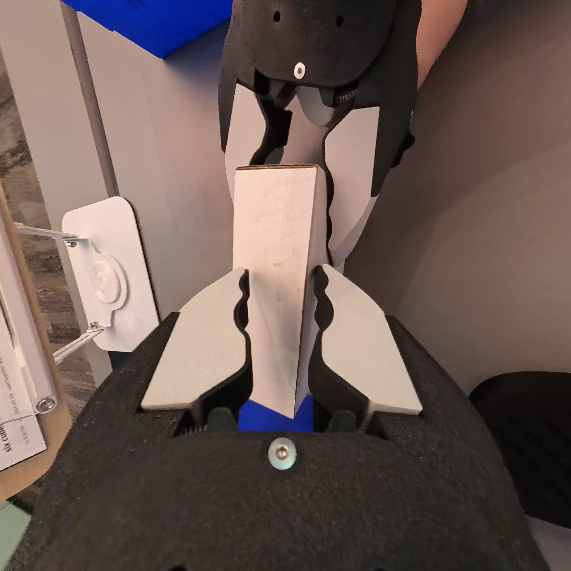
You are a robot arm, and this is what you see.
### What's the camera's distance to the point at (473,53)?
~6.7 inches

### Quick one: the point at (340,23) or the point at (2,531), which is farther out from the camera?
the point at (2,531)

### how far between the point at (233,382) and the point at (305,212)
~3.6 inches

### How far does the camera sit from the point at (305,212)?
~5.0 inches

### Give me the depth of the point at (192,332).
~3.3 inches

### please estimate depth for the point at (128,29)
~8.5 inches

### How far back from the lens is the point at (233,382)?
~2.7 inches

